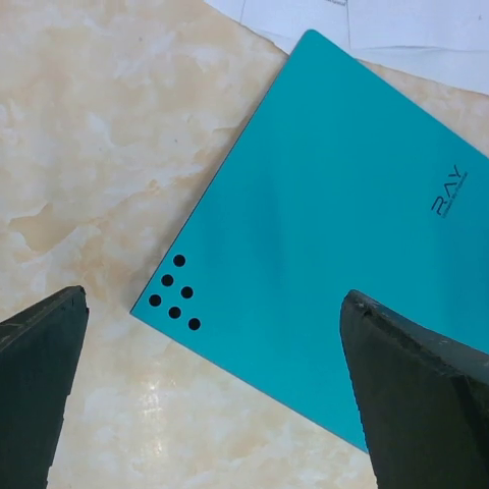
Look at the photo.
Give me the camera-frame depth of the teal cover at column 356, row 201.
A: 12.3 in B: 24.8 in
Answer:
A
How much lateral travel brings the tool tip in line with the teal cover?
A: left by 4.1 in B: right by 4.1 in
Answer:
B
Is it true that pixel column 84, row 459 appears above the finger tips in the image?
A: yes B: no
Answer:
B
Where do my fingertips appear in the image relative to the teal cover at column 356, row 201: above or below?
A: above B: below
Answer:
B
